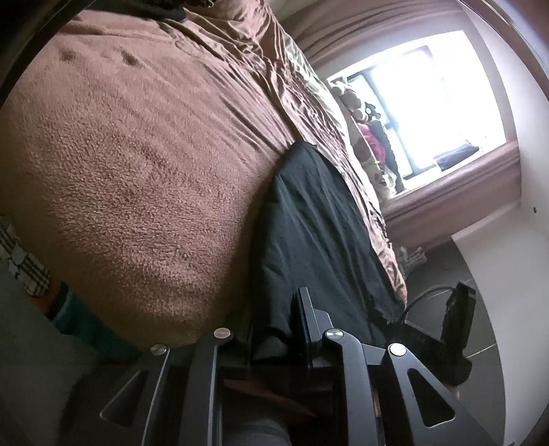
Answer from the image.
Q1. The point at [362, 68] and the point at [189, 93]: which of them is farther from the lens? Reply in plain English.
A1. Of the point at [362, 68] and the point at [189, 93], the one sitting further away is the point at [362, 68].

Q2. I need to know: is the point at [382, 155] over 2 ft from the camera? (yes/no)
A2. Yes.

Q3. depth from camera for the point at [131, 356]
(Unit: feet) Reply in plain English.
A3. The camera is separated from the point at [131, 356] by 0.2 ft.

